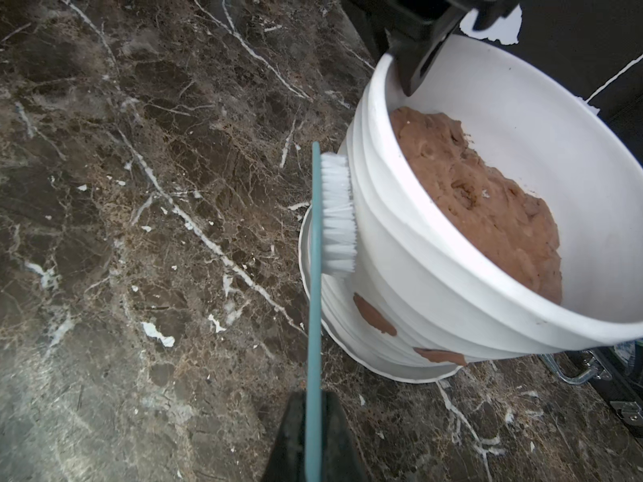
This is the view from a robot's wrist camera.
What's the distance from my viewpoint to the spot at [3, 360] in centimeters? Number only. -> 18
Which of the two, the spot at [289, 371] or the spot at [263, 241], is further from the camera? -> spot at [263, 241]
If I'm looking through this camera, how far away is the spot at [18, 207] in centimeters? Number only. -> 22
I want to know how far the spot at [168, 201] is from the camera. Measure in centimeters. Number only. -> 26
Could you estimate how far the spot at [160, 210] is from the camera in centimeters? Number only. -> 26
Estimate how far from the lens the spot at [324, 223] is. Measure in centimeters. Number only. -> 12
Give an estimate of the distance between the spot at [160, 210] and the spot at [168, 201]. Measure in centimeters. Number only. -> 1
